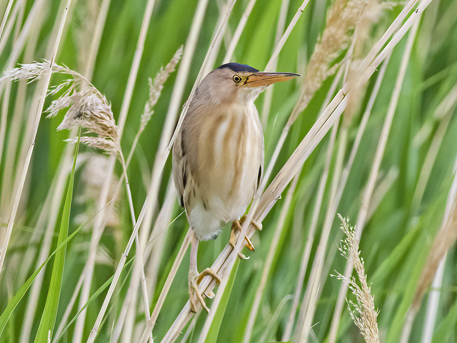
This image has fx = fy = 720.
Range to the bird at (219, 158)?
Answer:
72.0 cm
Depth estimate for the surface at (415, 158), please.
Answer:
73.5 cm
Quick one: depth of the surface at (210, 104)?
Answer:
71.7 cm
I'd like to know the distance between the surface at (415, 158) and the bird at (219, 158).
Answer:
19.8 cm
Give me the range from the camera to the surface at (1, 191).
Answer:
70.7 cm
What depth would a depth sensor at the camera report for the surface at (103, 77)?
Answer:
73.5 cm
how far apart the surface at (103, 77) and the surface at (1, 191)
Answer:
15.0 cm
